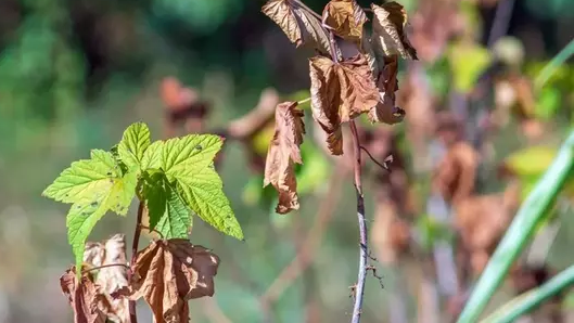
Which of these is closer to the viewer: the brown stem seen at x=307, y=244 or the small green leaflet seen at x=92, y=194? the small green leaflet
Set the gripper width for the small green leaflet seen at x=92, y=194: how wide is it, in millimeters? 44 mm
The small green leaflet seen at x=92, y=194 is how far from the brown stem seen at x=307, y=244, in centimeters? 53.3 cm
